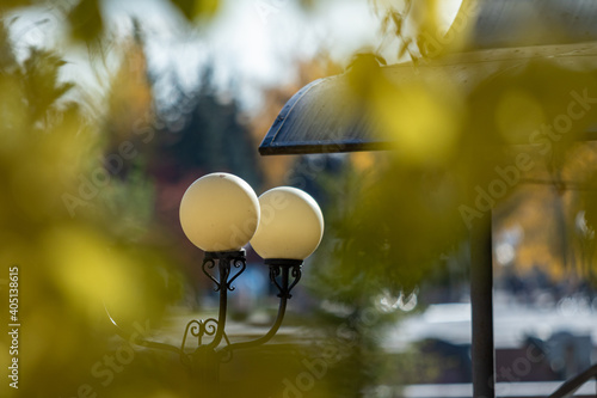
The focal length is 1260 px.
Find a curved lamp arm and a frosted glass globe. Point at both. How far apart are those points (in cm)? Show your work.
Curved lamp arm: at (222, 286), depth ≈ 481.1 cm
Frosted glass globe: at (220, 213), depth ≈ 466.0 cm
Gap across the image ≈ 28.0 cm
Depth gap = 481.1 - 466.0 = 15.1 cm
Total distance = √(gap across the image² + depth gap²) = √(28.0² + 15.1²) = 31.8 cm
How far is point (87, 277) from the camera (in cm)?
275.3
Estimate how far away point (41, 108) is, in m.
2.851
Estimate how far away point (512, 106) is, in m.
3.078
